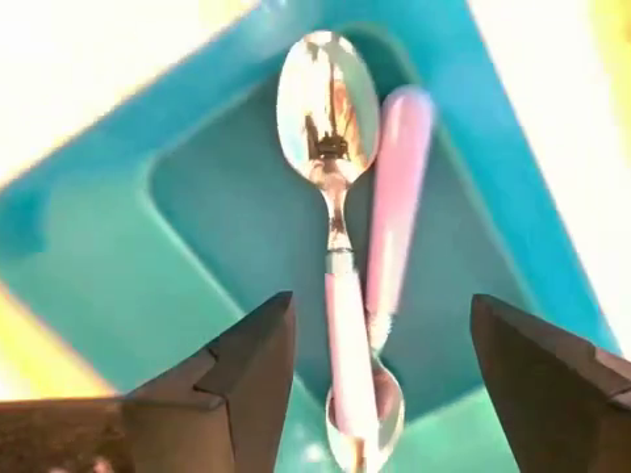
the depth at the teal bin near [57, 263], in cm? 18.6 cm.
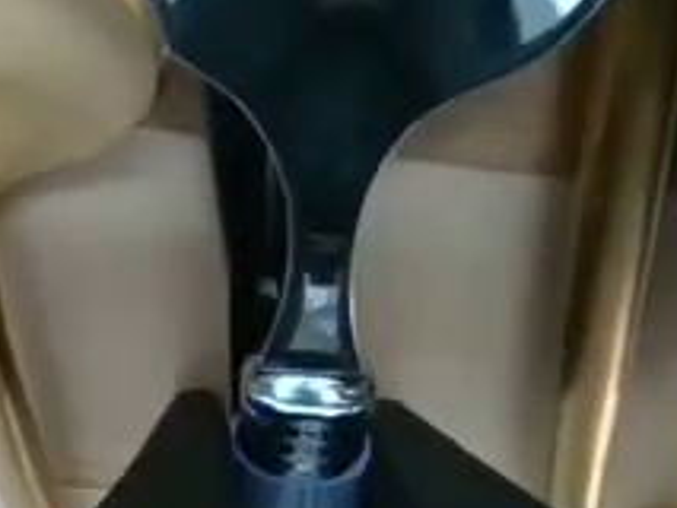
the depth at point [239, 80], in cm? 7.8 cm.
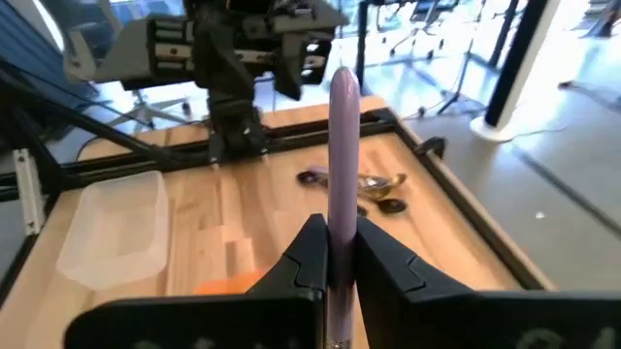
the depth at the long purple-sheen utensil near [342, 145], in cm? 8.3 cm.
